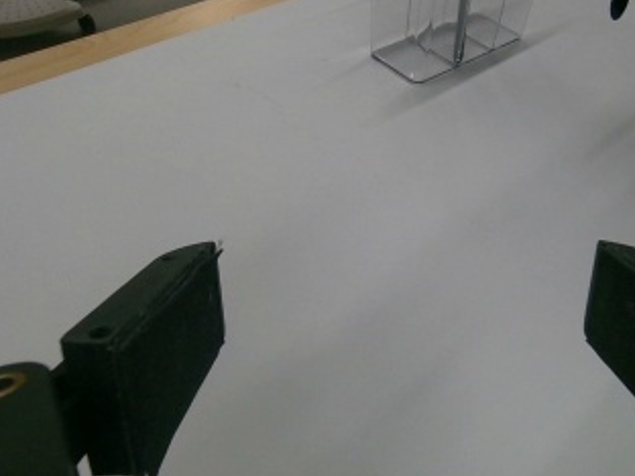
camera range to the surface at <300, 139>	29.6 cm.
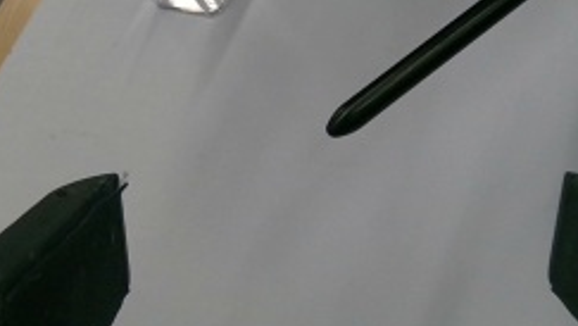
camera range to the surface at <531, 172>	20.5 cm.
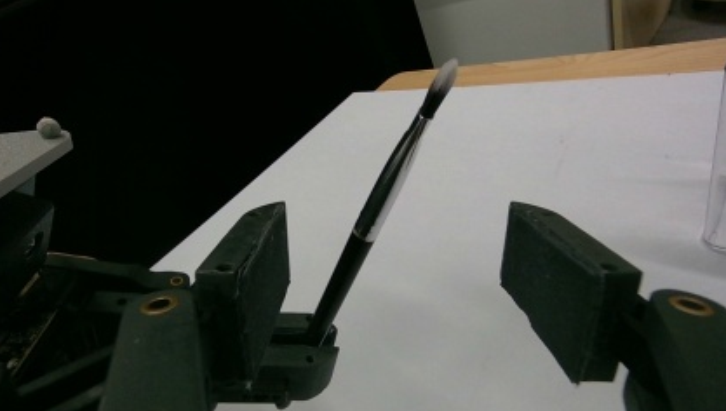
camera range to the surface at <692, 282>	18.9 cm.
